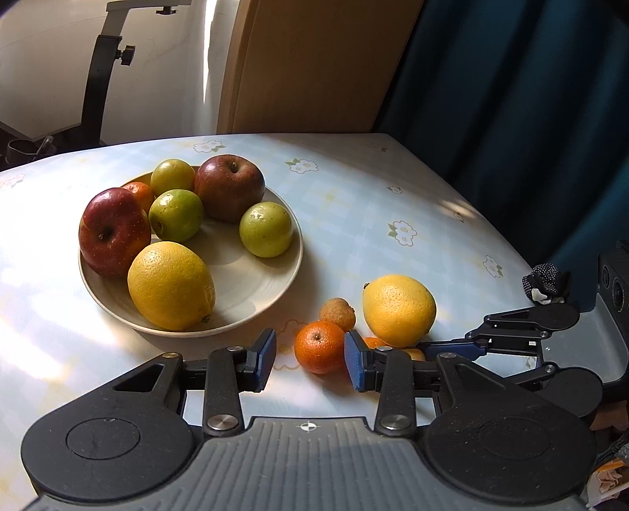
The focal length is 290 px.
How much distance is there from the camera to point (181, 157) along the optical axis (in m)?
0.338

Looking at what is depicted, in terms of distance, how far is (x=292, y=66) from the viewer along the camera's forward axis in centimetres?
39.0

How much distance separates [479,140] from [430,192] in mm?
183

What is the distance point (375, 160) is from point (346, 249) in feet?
0.785

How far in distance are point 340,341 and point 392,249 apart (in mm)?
159

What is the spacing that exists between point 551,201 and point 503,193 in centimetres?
10.3

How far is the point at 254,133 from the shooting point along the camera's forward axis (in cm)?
43.1

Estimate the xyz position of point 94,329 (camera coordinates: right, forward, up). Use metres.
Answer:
(-0.160, 0.172, -0.048)

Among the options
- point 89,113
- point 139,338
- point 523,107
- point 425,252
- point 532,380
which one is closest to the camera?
point 532,380

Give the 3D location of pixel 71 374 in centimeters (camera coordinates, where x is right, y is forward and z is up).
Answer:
(-16.7, 14.4, -7.6)

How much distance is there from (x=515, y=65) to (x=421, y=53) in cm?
19.2

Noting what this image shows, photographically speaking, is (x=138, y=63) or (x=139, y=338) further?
(x=138, y=63)

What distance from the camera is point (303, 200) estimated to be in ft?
1.098

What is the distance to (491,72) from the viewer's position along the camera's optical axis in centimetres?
38.2

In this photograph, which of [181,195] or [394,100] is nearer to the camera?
[181,195]

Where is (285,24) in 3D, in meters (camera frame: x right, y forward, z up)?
(-0.036, 0.323, 0.355)

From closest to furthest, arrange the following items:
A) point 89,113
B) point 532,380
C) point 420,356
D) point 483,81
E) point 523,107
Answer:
point 532,380 → point 420,356 → point 523,107 → point 483,81 → point 89,113

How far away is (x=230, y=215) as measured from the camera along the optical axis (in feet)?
0.824

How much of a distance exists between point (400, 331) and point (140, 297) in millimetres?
181

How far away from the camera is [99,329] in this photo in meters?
0.173

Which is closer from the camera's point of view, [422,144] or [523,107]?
[523,107]

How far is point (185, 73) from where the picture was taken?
0.759 metres

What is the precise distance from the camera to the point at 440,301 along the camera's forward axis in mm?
284
